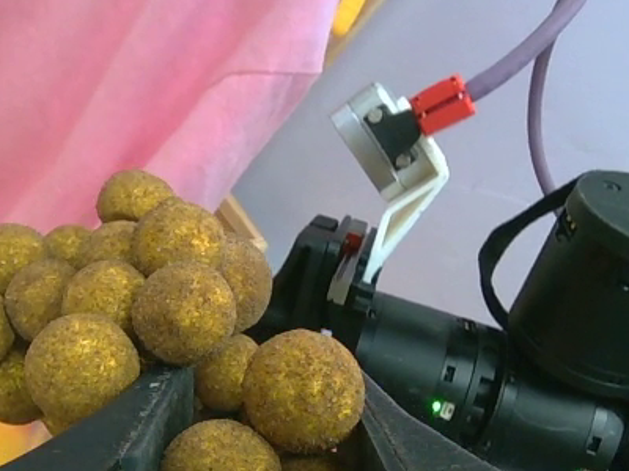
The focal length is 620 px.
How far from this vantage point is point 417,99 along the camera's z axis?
0.725 ft

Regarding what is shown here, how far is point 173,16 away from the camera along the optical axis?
36.2 cm

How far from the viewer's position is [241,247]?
5.61 inches

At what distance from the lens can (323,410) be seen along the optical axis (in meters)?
0.10

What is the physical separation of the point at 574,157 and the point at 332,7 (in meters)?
0.43

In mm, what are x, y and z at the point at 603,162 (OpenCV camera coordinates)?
(296, -74, 664)

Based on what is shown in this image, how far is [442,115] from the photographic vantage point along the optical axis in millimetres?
219

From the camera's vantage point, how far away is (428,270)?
75.8cm

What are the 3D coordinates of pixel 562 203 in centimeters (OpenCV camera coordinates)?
(9.1, -1.1, 23.5)

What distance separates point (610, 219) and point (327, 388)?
13.3cm

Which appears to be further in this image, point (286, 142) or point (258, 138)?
point (286, 142)

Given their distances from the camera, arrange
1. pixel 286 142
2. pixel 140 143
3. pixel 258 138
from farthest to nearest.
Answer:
1. pixel 286 142
2. pixel 140 143
3. pixel 258 138

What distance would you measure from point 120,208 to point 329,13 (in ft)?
0.71

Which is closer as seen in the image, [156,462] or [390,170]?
[156,462]

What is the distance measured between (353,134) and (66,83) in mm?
278

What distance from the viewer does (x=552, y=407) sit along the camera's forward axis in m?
0.23

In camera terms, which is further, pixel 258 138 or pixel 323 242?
pixel 258 138

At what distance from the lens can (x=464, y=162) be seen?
728 mm

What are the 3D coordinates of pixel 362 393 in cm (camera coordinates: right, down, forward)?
(0.9, 2.8, 10.9)

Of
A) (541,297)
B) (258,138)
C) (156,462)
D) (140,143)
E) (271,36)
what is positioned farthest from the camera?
(140,143)

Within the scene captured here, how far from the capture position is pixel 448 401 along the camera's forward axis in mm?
231

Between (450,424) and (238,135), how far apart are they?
0.20 meters
